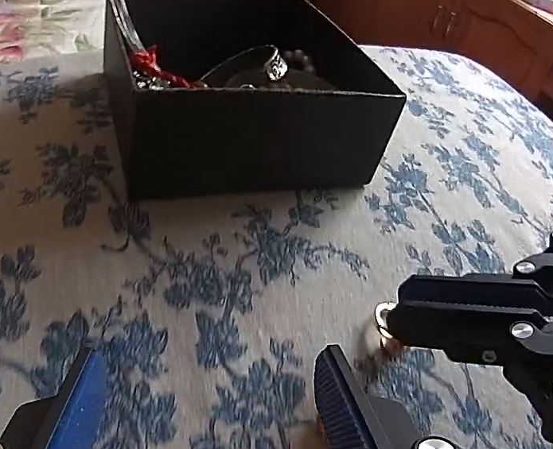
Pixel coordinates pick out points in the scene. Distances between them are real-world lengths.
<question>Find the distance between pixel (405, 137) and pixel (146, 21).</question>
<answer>About 17.5 cm apart.</answer>
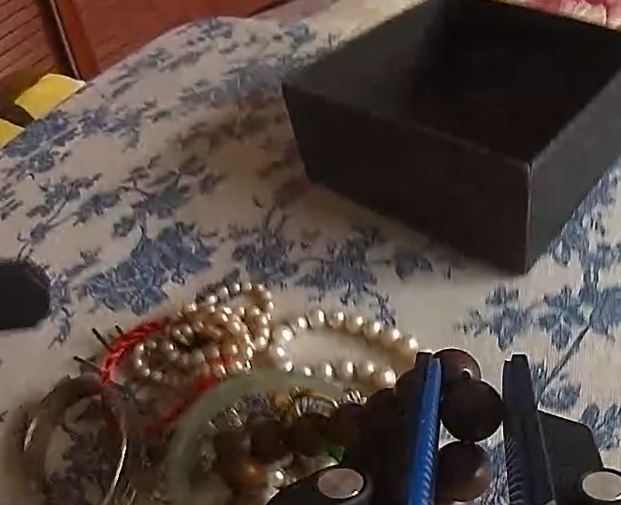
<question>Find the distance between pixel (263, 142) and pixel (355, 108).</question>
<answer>About 11.2 cm apart.</answer>
